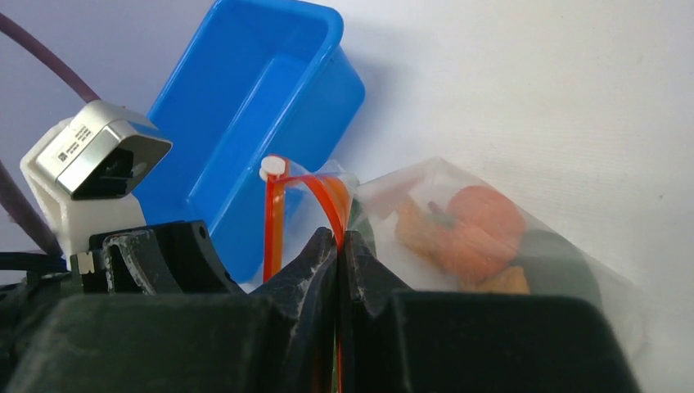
<question>Tell me the distance from the camera to the orange round fruit at pixel (484, 217). (Unit: cm) Reply in plain English.</question>
<answer>The orange round fruit at pixel (484, 217) is at a depth of 35.6 cm.</answer>
<question>Tell me the distance from the camera to the spot at (216, 187). (Unit: cm) Reply in plain English.</question>
<answer>The spot at (216, 187) is at a depth of 61.5 cm.</answer>
<question>Tell me the distance from the camera to the spot at (47, 178). (Unit: cm) Reply in plain English.</question>
<answer>The spot at (47, 178) is at a depth of 15.7 cm.</answer>
